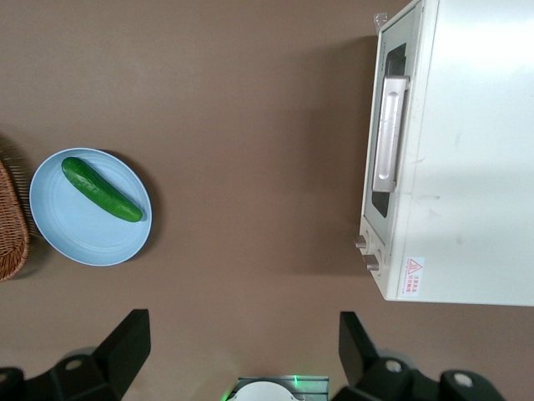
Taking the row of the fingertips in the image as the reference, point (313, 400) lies below it.
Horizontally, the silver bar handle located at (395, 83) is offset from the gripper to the right.
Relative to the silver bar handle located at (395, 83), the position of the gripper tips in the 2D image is lower.
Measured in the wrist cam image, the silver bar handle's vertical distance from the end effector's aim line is 15.6 centimetres up.
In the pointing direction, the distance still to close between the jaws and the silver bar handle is 22.2 centimetres.
